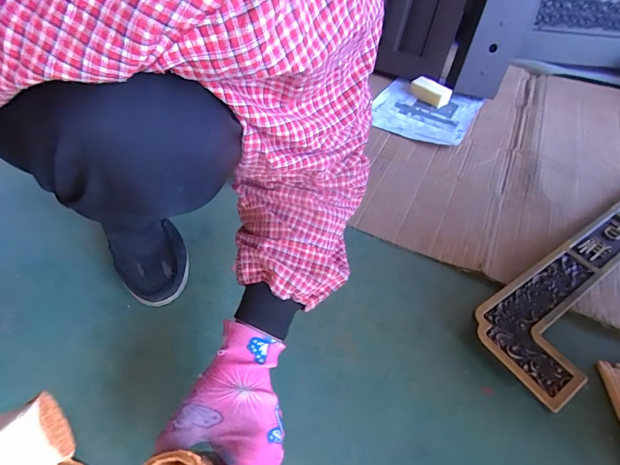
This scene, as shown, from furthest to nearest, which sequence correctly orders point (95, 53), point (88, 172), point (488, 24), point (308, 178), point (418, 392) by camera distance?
1. point (488, 24)
2. point (418, 392)
3. point (308, 178)
4. point (88, 172)
5. point (95, 53)

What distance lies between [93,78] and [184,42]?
0.157 ft

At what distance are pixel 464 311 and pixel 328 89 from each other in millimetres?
370

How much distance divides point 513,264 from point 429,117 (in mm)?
376

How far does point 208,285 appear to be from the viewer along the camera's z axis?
0.518m

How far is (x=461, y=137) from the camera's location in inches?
30.03

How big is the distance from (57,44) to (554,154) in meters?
0.833

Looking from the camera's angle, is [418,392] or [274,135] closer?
[274,135]

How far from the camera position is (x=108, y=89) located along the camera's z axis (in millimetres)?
197

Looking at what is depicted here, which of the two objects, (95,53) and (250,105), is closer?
(95,53)

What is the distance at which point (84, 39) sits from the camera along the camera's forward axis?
17.5cm

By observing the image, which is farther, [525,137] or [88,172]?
[525,137]

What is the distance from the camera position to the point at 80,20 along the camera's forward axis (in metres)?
0.173

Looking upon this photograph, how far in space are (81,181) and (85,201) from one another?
0.018m

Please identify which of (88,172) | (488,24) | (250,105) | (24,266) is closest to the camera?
(88,172)

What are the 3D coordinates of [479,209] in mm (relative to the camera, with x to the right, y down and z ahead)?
(280, -39, 644)

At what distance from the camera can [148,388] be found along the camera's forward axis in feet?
1.409

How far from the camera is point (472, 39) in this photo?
790mm

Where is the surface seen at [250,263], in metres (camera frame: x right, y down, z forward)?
(-0.053, 0.027, 0.341)

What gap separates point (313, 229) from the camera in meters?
0.345

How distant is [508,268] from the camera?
558 millimetres

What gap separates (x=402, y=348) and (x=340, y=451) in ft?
0.485

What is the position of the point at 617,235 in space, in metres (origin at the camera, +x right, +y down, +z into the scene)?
(0.462, 0.004, 0.586)
